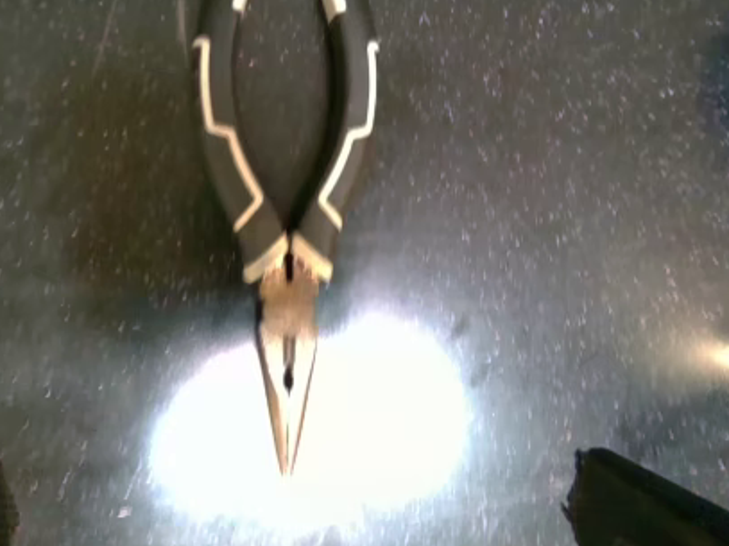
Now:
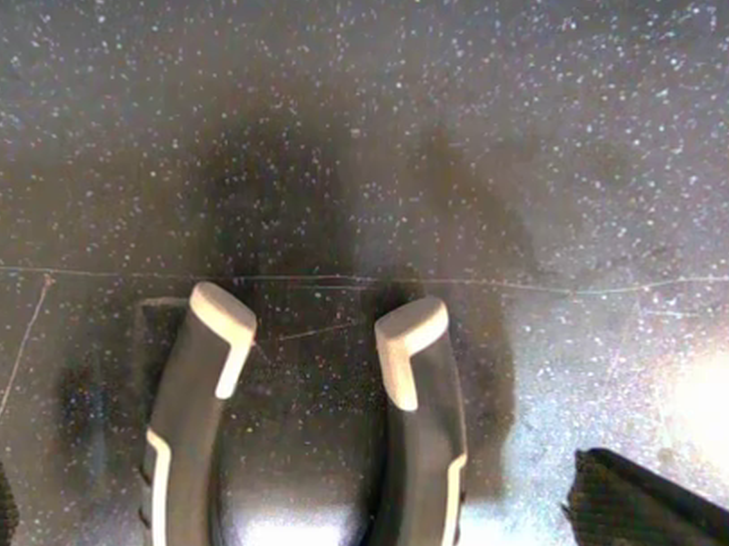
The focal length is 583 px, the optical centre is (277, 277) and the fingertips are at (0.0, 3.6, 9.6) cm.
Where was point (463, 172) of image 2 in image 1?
out of view
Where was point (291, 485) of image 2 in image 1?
[278, 113]
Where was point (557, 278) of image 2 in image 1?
out of view
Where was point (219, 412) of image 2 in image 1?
[235, 20]
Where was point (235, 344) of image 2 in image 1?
out of view
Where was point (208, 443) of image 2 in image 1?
[230, 41]
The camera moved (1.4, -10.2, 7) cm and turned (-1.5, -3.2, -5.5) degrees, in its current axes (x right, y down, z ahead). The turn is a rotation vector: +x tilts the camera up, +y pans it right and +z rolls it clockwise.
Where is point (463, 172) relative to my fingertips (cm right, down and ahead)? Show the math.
Same point in image 1: out of view, so can't triangulate
Depth by eye ≈ 10.7 cm
Right of the camera = (x − centre x) × depth ÷ focal length = (463 − 277) × 10.7 ÷ 583 = 3.4 cm
Down from the camera = (y − centre y) × depth ÷ focal length = (172 − 277) × 10.7 ÷ 583 = -1.9 cm
Offset = (right, down, depth) − fingertips = (3.4, -1.9, 10.7) − (0.0, 3.6, 9.6) = (3.4, -5.5, 1.1) cm
Between the fingers? no
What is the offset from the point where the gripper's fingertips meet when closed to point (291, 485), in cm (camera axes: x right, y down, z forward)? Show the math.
Same point in image 1: (278, 113)
Lens distortion: small
Without the rotation = (278, 113) rotated by (1.5, 3.2, 5.5) degrees = (327, 98)
Shift in y = 98 − 485 = -387 px
Pixels from centre = 98 − 277 = -179 px
Depth = (focal length × move down − pixels from centre × move ahead) ÷ shift = (583 × (-10.2) − (-179) × 7) ÷ (-387) = (-5946.6 − (-1253)) ÷ (-387) = -4693.6 ÷ (-387) = 12.1 cm
Right of the camera = (x − centre x) × depth ÷ focal length = (291 − 277) × 12.1 ÷ 583 = 0.3 cm
Down from the camera = (y − centre y) × depth ÷ focal length = (485 − 277) × 12.1 ÷ 583 = 4.3 cm
Offset = (right, down, depth) − fingertips = (0.3, 4.3, 12.1) − (0.0, 3.6, 9.6) = (0.3, 0.7, 2.5) cm
Between the fingers? no
